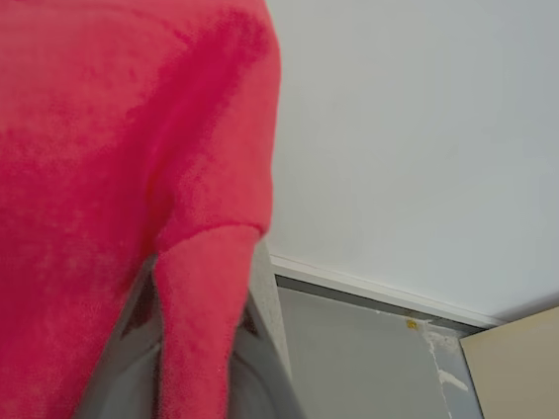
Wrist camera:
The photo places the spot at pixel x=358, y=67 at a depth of 41.6 centimeters.
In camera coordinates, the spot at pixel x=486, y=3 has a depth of 38.9 centimeters.
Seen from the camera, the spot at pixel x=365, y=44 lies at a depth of 40.0 centimeters.
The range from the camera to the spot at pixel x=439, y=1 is 38.1 centimeters.
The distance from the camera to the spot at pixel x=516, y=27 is 40.9 centimeters.
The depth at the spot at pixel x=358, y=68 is 41.8 centimeters.
